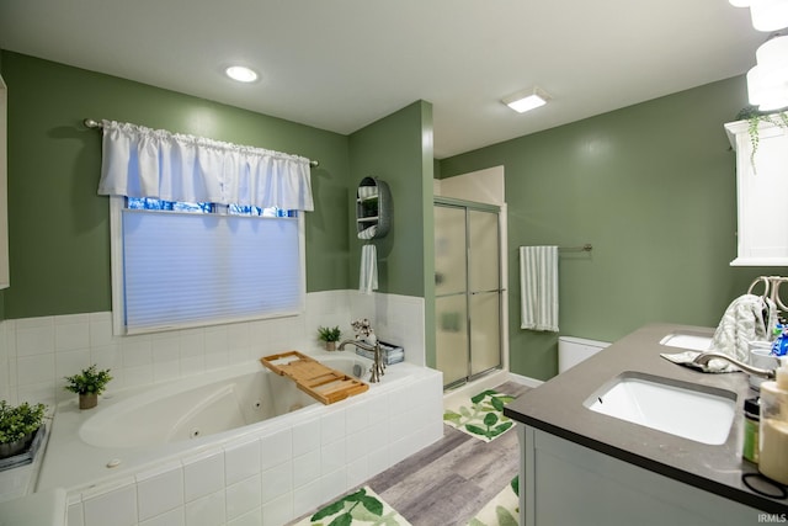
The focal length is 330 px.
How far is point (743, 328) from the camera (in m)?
1.466
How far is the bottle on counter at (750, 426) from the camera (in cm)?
78.0
